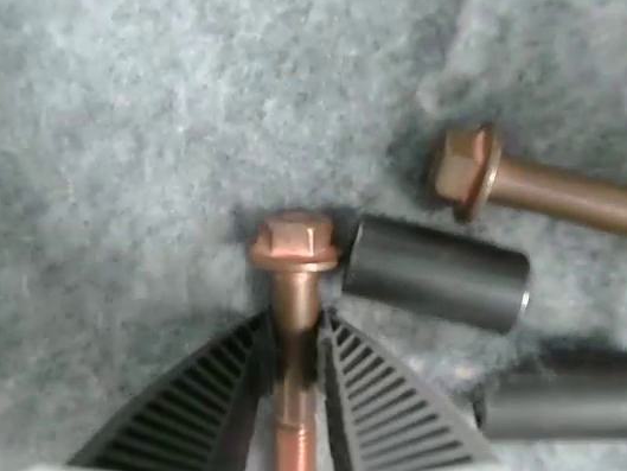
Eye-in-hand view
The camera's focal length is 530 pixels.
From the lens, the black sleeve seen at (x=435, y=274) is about 10 centimetres away.
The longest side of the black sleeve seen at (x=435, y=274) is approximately 3 centimetres.
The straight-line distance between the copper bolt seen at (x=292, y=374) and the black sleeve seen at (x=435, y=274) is 4 centimetres.
